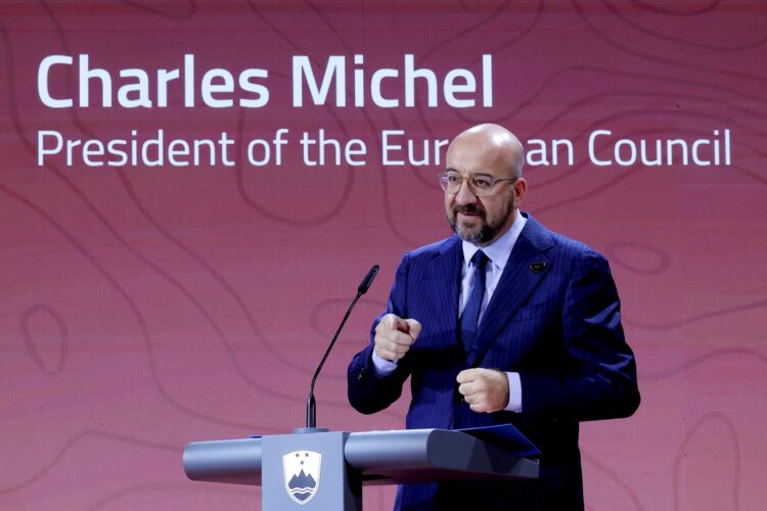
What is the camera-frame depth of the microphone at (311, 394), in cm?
428.1
